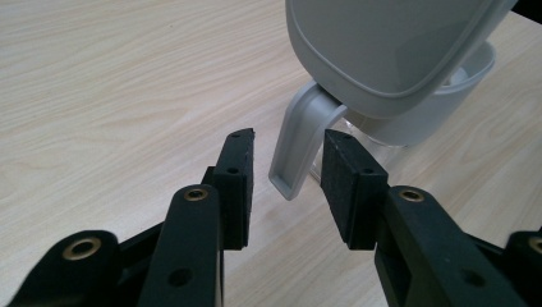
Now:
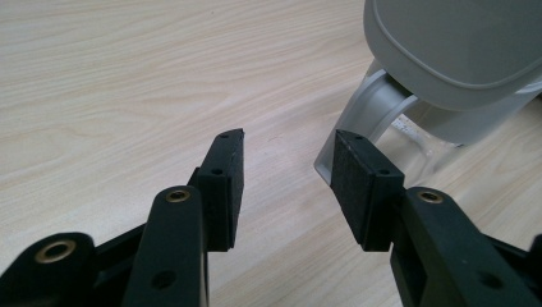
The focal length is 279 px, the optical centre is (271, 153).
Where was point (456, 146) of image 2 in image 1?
[402, 147]
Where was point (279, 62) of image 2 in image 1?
[239, 70]
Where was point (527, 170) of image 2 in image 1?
[492, 156]
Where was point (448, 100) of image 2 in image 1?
[372, 109]
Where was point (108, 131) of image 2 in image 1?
[63, 161]
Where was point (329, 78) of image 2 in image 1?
[291, 82]
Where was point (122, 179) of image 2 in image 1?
[78, 210]
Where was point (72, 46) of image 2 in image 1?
[25, 76]
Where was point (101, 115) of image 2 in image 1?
[57, 146]
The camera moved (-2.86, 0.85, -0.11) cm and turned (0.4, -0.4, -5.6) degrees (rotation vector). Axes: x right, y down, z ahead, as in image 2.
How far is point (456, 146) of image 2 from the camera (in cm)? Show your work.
In image 1: (402, 147)
Lens distortion: small
Corrected for the turn = (402, 147) rotated by (-0.4, 0.4, 5.6) degrees = (404, 162)
Disparity in x = 404 − 456 = -52 px
Pixels from centre = 404 − 271 = 133 px
Depth = (focal length × move right − pixels from centre × move ahead) ÷ disparity = (279 × (-2.86) − 133 × (-0.11)) ÷ (-52) = (-797.94 − (-14.63)) ÷ (-52) = -783.31 ÷ (-52) = 15.1 cm
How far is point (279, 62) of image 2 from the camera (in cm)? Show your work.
In image 1: (239, 70)
Lens distortion: small
Corrected for the turn = (239, 70) rotated by (-0.4, 0.4, 5.6) degrees = (249, 70)
Disparity in x = 249 − 279 = -30 px
Pixels from centre = 249 − 271 = -22 px
Depth = (focal length × move right − pixels from centre × move ahead) ÷ disparity = (279 × (-2.86) − (-22) × (-0.11)) ÷ (-30) = (-797.94 − 2.42) ÷ (-30) = -800.36 ÷ (-30) = 26.7 cm
